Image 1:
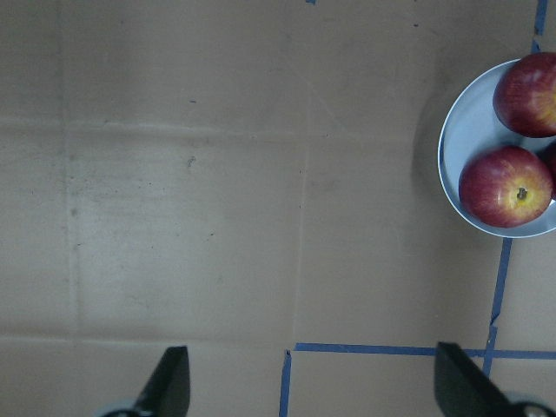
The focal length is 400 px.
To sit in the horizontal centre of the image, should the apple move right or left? Left
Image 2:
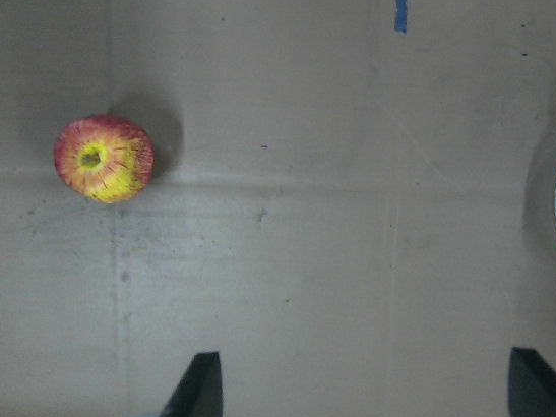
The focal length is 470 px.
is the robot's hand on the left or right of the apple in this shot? Right
